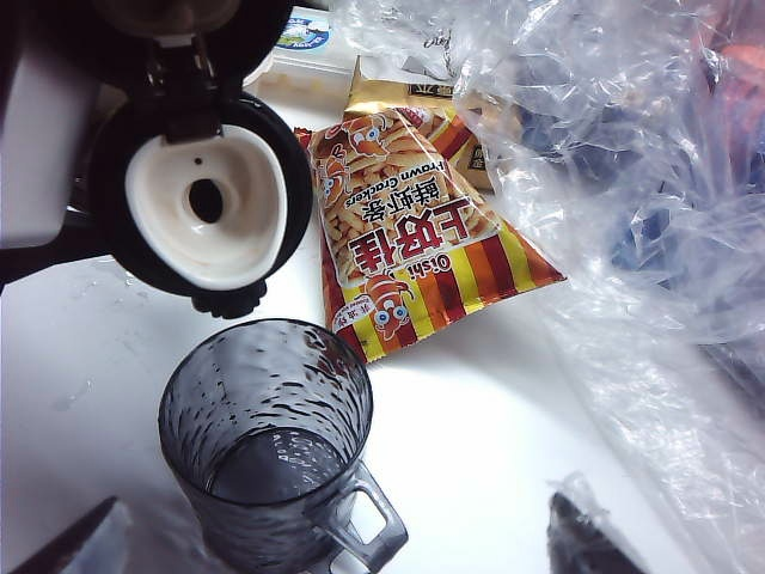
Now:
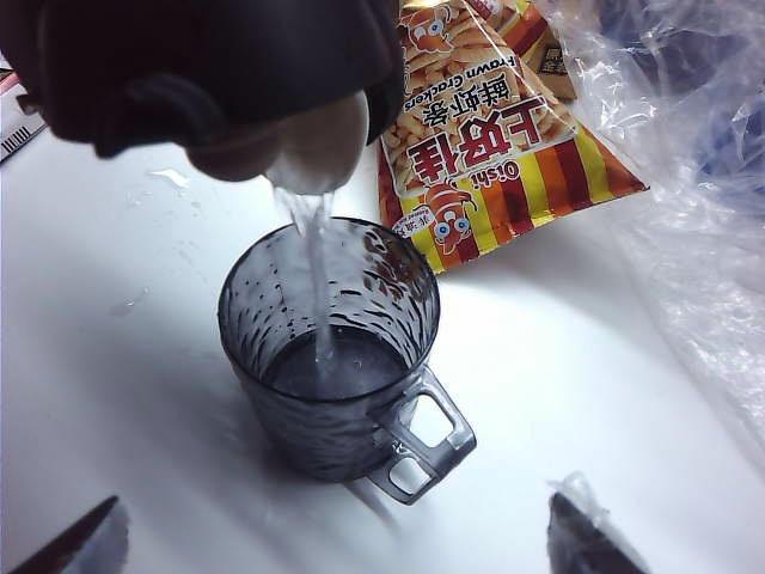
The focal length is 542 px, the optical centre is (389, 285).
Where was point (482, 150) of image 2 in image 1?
[416, 244]
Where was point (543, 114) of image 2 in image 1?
[470, 212]
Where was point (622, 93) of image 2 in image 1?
[537, 196]
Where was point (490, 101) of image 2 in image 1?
[423, 200]
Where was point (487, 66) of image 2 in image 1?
[419, 170]
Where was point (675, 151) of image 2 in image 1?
[586, 248]
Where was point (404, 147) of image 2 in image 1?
[346, 240]
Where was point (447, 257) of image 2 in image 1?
[387, 343]
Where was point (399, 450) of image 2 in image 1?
[337, 544]
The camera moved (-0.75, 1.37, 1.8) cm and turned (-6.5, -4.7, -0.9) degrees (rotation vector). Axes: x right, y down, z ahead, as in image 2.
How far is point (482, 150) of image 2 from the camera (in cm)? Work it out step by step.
Same point in image 1: (416, 244)
Lens distortion: small
Without the rotation = (416, 244) rotated by (6.5, 4.7, 0.9) degrees = (463, 182)
Shift in y = 182 − 150 = 32 px
Pixels from centre = 182 − 285 = -103 px
Depth = (focal length × move down − pixels from centre × move ahead) ÷ shift = (542 × 1.37 − (-103) × 1.8) ÷ 32 = (742.54 − (-185.4)) ÷ 32 = 927.94 ÷ 32 = 29.0 cm
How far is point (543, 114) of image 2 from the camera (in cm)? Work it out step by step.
Same point in image 1: (470, 212)
Lens distortion: small
Without the rotation = (470, 212) rotated by (6.5, 4.7, 0.9) degrees = (520, 148)
Shift in y = 148 − 114 = 34 px
Pixels from centre = 148 − 285 = -137 px
Depth = (focal length × move down − pixels from centre × move ahead) ÷ shift = (542 × 1.37 − (-137) × 1.8) ÷ 34 = (742.54 − (-246.6)) ÷ 34 = 989.14 ÷ 34 = 29.1 cm
